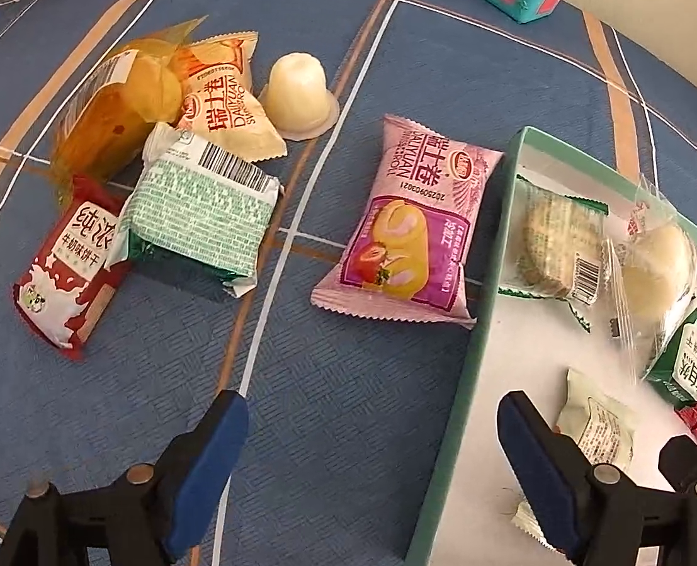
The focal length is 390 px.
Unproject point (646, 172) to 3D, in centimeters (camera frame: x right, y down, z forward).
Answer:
(22.8, -8.9, 22.5)

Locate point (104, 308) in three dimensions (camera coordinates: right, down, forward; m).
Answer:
(-0.119, 0.011, 0.161)

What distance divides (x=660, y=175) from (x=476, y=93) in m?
0.169

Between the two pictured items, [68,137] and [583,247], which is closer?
[68,137]

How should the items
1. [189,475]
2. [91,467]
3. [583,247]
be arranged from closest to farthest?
[189,475]
[91,467]
[583,247]

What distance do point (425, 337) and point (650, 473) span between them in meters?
0.169

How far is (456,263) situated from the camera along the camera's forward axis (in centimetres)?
14.8

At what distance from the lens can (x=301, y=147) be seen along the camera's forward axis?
0.654 ft

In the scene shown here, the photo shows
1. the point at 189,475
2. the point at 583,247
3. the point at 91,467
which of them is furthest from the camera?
the point at 583,247

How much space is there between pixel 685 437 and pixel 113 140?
0.283 meters

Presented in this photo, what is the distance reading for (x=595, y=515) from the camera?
0.054 m

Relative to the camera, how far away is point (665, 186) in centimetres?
22.4

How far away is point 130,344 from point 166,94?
0.381 feet

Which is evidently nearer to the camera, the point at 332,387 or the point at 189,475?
the point at 189,475

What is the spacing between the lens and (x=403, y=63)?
22.5cm

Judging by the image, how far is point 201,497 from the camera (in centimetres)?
7.0

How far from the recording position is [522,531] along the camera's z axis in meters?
0.145

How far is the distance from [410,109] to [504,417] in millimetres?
184

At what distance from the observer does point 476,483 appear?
0.152 meters

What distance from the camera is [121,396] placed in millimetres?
151

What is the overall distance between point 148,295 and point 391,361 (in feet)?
0.385

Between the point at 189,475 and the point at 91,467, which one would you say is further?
the point at 91,467

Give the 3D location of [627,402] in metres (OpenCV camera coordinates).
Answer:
(0.157, 0.067, 0.169)
